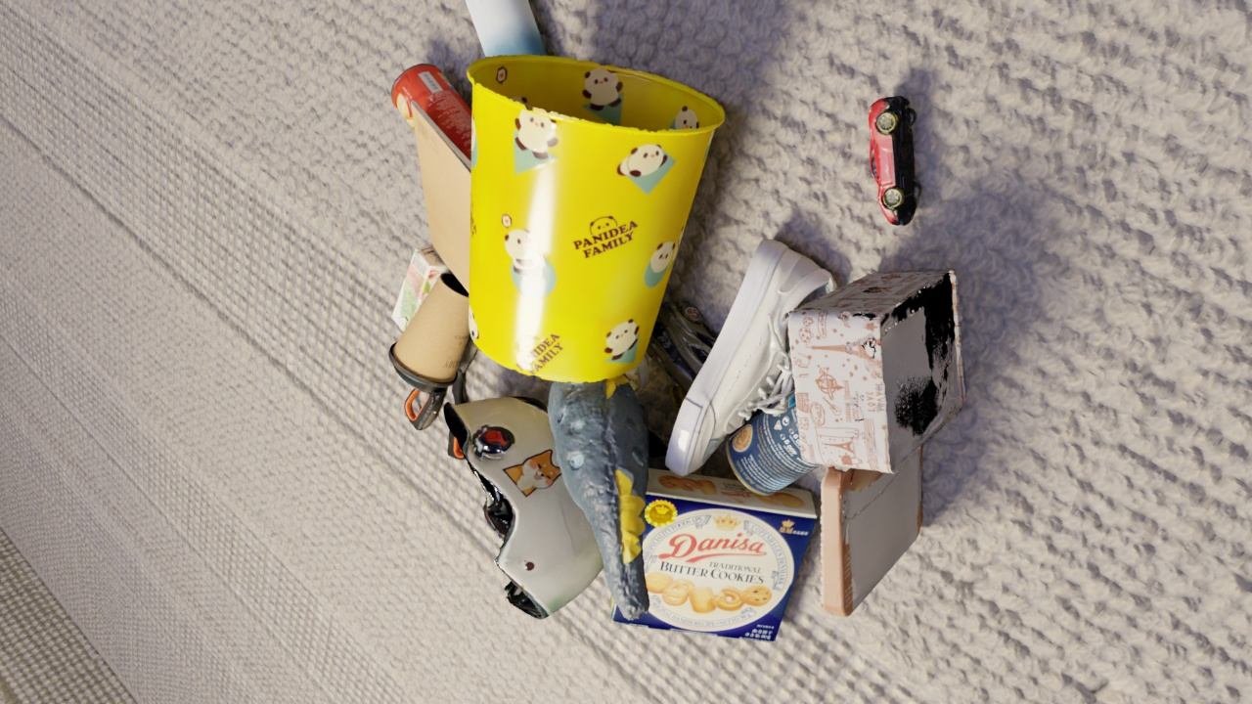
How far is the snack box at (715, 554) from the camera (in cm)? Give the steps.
Edges: (644, 512), (812, 536)
True size across the view ≈ 17.7 cm
Size in pixels = √((812 - 644)² + (536 - 512)²) = 170 px
Focal length ≈ 900 px
Depth = focal length × true size / size in pixels = 900 × 17.7 / 170 = 93.7 cm
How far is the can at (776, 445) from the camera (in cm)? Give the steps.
Edges: (729, 464), (798, 430)
True size across the view ≈ 7.4 cm
Size in pixels = √((798 - 729)² + (464 - 430)²) = 77 px
Depth = focal length × true size / size in pixels = 900 × 7.4 / 77 = 86.5 cm
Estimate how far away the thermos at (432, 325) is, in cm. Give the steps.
Edges: (467, 292), (406, 381)
True size across the view ≈ 13.6 cm
Size in pixels = √((467 - 406)² + (381 - 292)²) = 108 px
Depth = focal length × true size / size in pixels = 900 × 13.6 / 108 = 113.3 cm
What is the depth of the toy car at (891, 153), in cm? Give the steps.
Edges: (890, 96), (897, 225)
True size across the view ≈ 10.8 cm
Size in pixels = √((897 - 890)² + (225 - 96)²) = 129 px
Depth = focal length × true size / size in pixels = 900 × 10.8 / 129 = 75.3 cm
